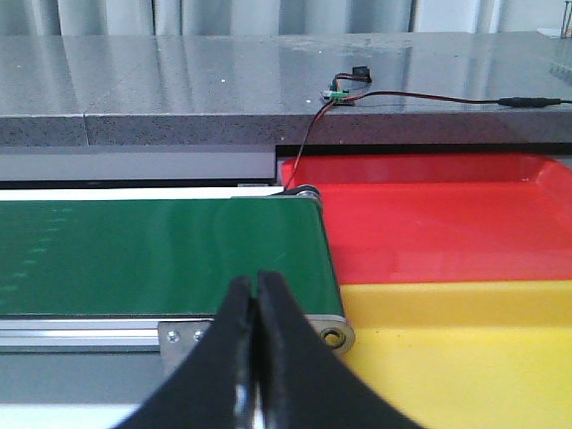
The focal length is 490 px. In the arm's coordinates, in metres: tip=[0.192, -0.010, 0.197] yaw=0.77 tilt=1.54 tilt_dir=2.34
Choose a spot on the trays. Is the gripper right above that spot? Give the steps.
Trays: pixel (452, 232)
Spot straight below the gripper: below the picture
Error right in the picture ≈ 0.191 m
Error up in the picture ≈ 0.344 m
Picture right, in the arm's axes = (cos(yaw), sin(yaw)) = (cos(0.77), sin(0.77)) = (0.718, 0.696)
Picture up, in the arm's axes = (-sin(yaw), cos(yaw)) = (-0.696, 0.718)
Move = error right · picture right + error up · picture up = 0.191 · (0.718, 0.696) + 0.344 · (-0.696, 0.718) = (-0.102, 0.380) m
New position = tip + move = (0.192, -0.010) + (-0.102, 0.380) = (0.090, 0.370) m
Length of the move = √((-0.102)² + 0.380²) = 0.393 m
Lined up (within 0.02 m)? 0.393 ≥ 0.02, so no
